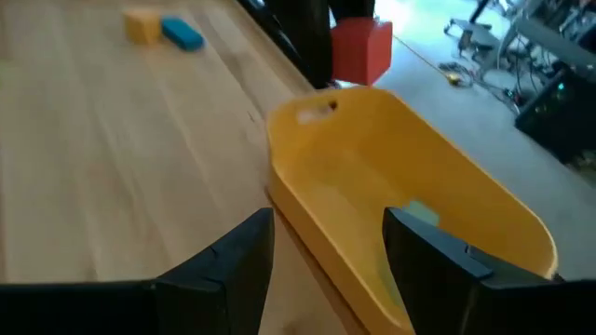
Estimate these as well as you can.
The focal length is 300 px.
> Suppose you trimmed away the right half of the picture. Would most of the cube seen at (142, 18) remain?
Yes.
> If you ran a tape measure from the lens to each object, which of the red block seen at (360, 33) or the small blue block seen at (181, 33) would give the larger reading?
The small blue block.
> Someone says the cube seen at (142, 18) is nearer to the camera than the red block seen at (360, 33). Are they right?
No.
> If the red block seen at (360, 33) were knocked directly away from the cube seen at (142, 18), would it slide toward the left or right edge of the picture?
Right.
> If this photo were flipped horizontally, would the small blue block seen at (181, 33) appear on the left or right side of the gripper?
Right.
